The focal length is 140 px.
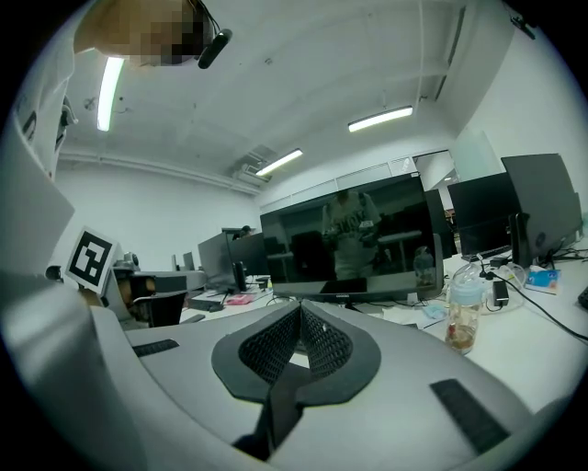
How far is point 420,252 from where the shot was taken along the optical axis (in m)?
0.33

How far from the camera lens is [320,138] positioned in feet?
9.87

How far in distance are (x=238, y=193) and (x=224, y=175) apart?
65.8cm

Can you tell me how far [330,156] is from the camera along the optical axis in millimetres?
2979

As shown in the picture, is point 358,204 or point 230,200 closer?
point 358,204

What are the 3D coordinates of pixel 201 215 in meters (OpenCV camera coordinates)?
(-2.291, -0.438, 2.836)

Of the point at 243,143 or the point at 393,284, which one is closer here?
the point at 393,284

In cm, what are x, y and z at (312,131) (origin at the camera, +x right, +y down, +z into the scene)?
(31.4, -246.1, 285.0)

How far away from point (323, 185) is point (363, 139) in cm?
139.7

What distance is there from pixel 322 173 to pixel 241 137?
2044 mm

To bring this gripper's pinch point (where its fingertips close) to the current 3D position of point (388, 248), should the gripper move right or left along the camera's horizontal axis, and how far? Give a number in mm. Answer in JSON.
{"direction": "right", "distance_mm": 272}

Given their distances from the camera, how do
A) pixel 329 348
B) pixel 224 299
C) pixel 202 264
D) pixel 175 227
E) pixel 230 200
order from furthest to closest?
1. pixel 230 200
2. pixel 175 227
3. pixel 202 264
4. pixel 224 299
5. pixel 329 348

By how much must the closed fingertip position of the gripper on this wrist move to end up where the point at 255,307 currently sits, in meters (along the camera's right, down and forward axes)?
(-0.234, 0.350, 0.586)

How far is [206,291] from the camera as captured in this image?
3.701 ft

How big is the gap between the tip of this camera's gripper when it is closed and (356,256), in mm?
364

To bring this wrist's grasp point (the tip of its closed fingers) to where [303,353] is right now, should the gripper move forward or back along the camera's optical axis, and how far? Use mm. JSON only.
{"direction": "forward", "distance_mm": 208}

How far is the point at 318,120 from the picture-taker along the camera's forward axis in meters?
2.53

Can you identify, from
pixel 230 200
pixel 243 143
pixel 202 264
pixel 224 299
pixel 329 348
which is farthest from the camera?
pixel 230 200

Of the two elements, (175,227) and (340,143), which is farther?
(340,143)

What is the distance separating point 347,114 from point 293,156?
1.60 m

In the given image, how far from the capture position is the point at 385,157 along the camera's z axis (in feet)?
7.93

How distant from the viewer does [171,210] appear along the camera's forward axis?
7.447ft

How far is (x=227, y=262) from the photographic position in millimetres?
794

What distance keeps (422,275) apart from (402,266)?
6.9cm

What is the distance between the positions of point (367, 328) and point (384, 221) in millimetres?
392

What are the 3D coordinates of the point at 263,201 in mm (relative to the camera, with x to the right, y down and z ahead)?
(-1096, -1007, 4038)

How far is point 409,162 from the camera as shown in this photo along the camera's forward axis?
2.19 m
